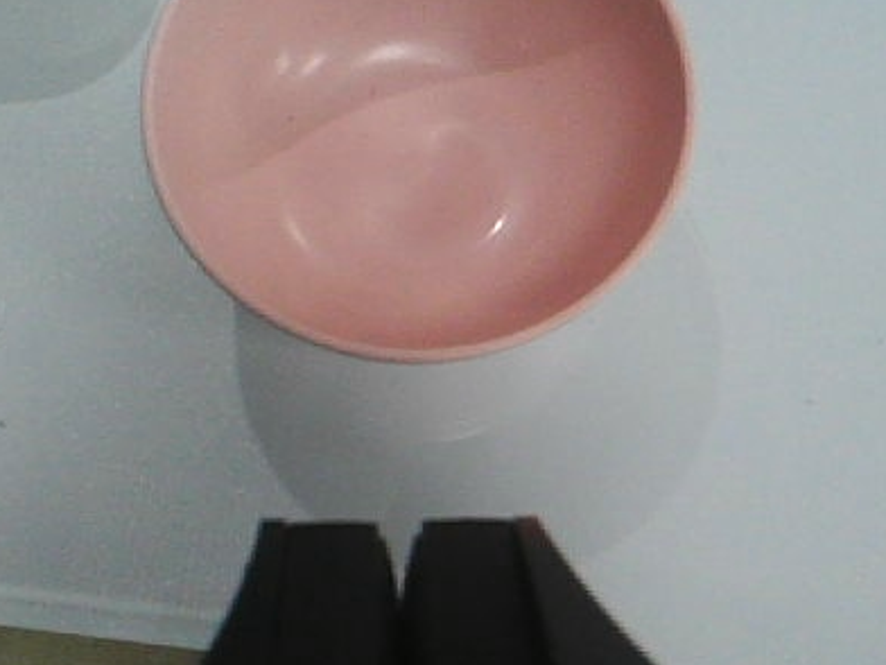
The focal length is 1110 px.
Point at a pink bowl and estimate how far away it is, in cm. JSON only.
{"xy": [419, 105], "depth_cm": 32.5}
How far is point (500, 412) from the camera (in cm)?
31.0
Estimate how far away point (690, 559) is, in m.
0.296
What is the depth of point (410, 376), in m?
0.314
